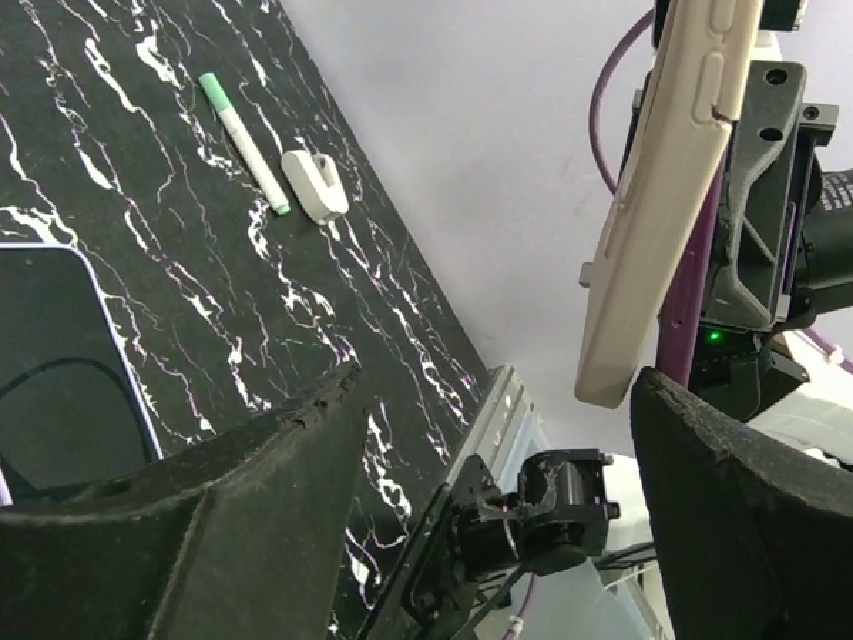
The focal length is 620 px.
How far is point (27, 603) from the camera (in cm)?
4.9
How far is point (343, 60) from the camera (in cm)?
69.6
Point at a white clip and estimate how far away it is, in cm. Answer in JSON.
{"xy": [316, 187], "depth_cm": 53.6}
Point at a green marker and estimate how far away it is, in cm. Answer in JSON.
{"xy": [251, 157], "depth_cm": 49.7}
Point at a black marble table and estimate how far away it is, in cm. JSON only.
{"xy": [127, 84], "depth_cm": 41.8}
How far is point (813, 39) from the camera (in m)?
0.595
